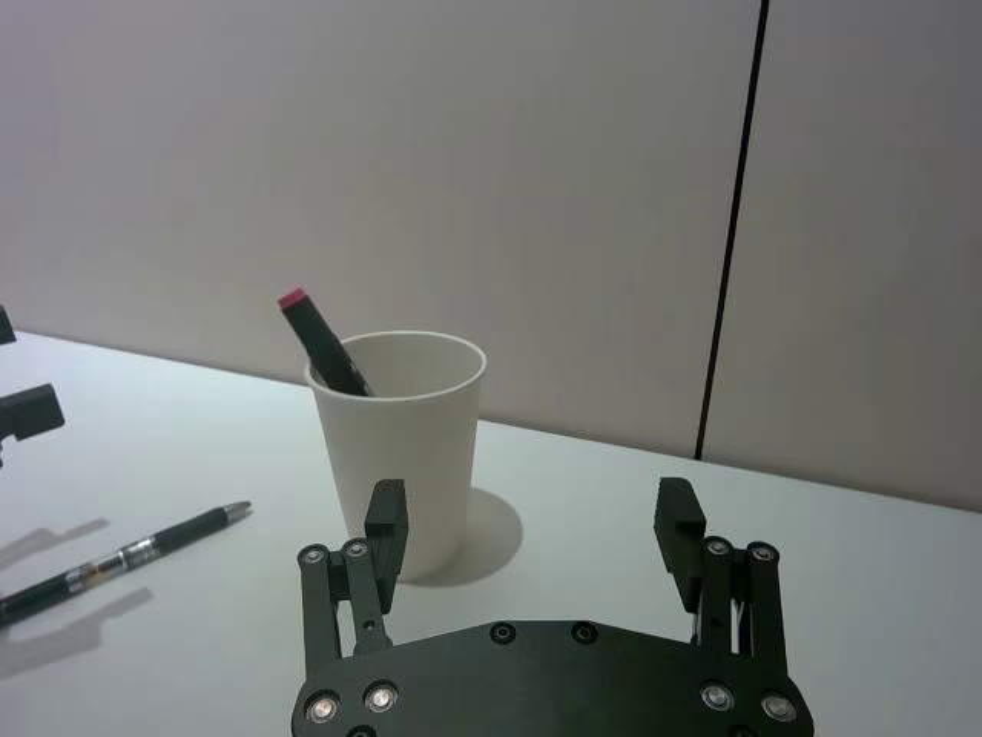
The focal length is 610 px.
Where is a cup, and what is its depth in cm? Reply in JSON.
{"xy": [410, 433], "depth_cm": 27.0}
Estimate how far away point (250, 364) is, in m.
0.57
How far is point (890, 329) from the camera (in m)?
0.36
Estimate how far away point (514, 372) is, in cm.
46.9
